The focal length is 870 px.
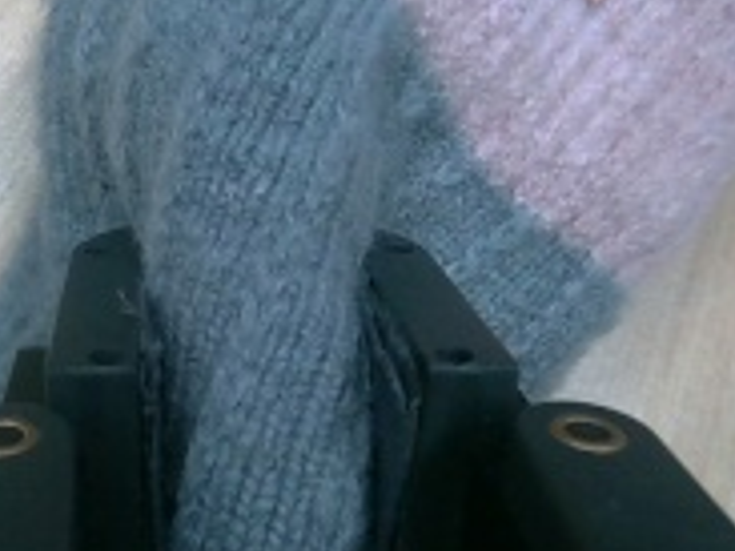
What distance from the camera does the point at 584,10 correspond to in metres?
0.111

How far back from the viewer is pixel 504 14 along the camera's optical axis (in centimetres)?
10.8

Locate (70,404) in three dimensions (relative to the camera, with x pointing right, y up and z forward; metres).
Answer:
(-0.025, -0.011, 0.070)

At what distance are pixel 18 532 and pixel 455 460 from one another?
0.037 m

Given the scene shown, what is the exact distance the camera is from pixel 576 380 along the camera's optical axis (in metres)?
0.123

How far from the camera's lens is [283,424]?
7.6 centimetres

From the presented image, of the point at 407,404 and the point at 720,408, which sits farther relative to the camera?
the point at 720,408

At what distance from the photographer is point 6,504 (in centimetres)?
5.9

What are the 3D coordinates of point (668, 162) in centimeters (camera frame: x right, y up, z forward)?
(3.5, 1.3, 11.4)

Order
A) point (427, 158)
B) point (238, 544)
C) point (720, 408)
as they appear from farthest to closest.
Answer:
point (720, 408), point (427, 158), point (238, 544)

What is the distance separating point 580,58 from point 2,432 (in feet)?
0.261

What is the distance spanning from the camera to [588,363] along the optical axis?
12.9cm

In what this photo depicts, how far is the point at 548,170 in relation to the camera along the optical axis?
0.363 feet

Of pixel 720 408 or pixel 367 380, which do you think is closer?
pixel 367 380

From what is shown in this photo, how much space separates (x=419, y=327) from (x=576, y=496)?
2.0 cm

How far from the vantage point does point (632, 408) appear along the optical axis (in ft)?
0.433

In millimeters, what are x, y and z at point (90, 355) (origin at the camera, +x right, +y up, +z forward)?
(-24, -7, 72)

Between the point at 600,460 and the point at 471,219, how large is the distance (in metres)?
0.043

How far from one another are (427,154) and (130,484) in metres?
0.056

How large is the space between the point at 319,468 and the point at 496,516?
0.015 m

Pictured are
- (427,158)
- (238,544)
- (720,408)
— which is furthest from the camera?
(720,408)

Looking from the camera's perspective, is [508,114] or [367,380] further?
[508,114]

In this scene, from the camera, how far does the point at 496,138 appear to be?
109mm
